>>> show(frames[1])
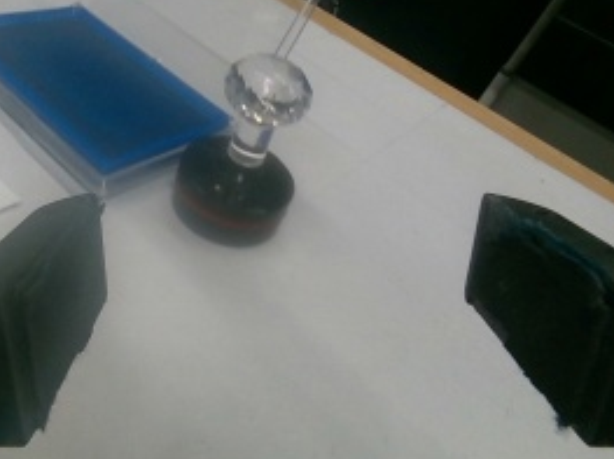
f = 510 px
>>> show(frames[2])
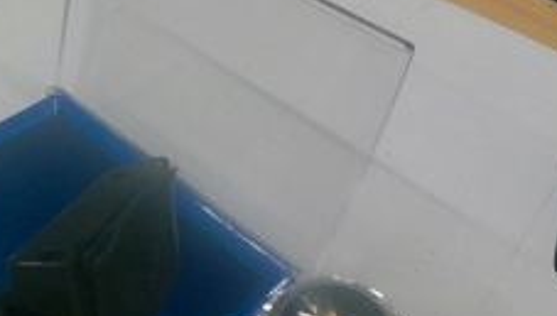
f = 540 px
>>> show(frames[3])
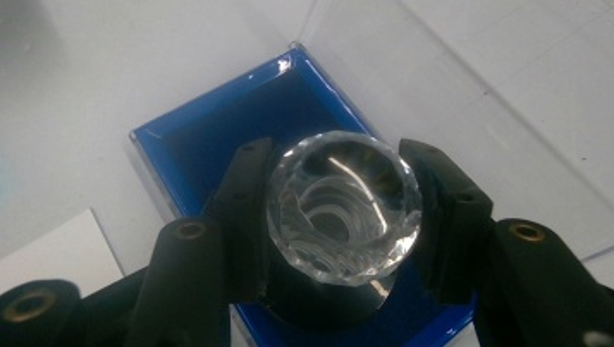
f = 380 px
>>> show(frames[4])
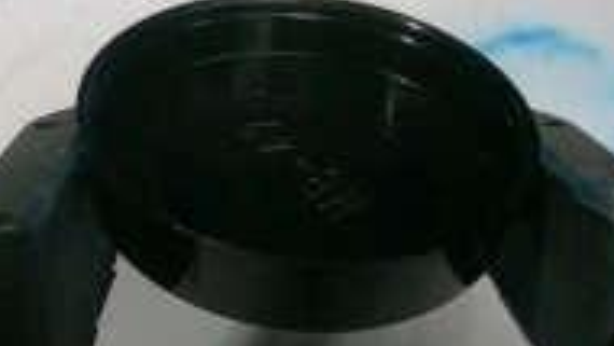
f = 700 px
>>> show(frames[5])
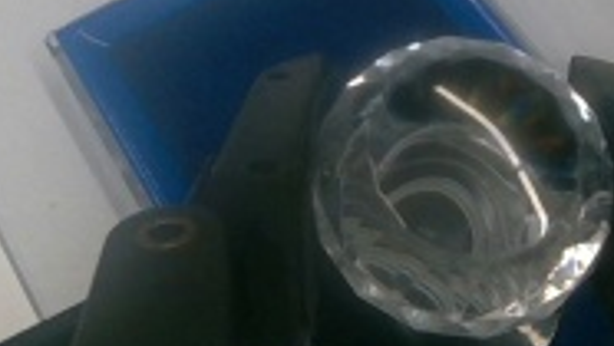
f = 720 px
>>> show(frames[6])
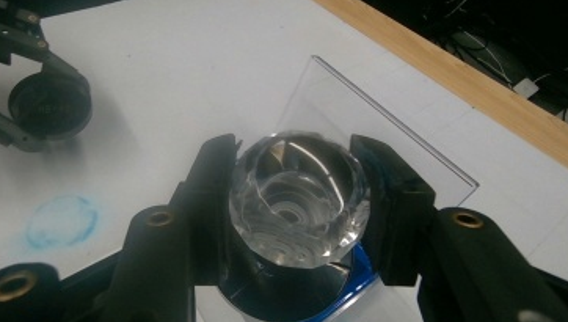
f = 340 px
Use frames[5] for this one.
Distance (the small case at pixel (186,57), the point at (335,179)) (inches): 3.1
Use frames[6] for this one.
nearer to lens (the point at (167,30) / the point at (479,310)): point at (479,310)
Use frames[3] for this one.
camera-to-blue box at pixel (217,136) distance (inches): 6.1
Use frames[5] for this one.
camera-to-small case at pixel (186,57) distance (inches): 6.1
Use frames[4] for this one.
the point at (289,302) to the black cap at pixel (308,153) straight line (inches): 1.2
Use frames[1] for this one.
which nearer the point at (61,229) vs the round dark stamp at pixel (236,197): point at (61,229)
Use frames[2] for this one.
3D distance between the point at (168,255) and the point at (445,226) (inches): 5.8
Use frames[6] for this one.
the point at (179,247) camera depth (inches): 2.5
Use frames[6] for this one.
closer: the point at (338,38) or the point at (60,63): point at (60,63)
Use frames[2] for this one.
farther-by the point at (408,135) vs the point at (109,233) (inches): 6.9
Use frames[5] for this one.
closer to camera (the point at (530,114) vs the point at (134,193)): point at (530,114)
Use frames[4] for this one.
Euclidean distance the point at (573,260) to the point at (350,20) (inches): 1.6
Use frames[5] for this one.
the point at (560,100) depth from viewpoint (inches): 3.3
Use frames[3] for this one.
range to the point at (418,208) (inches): 3.4
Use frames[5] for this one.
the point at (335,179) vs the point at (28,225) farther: point at (28,225)
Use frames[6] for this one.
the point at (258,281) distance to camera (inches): 3.8
